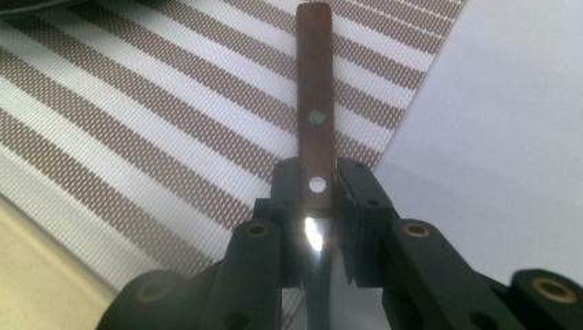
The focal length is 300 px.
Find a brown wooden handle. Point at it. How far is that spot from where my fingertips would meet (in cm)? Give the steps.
Where the fingertips would meet: pixel (314, 182), depth ≈ 11.2 cm
Brown wooden handle: pixel (316, 179), depth ≈ 9.1 cm
Forward = object depth − fingertip depth = 9.1 − 11.2 = -2.1 cm
Right of the fingertips ≈ -0.1 cm
Down from the fingertips ≈ -0.2 cm
Distance = √(forward² + right² + down²) = √((-2.1)² + (-0.1)² + (-0.2)²) = 2.1 cm
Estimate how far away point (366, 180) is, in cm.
8.2
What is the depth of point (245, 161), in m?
0.118
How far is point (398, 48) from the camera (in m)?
0.136
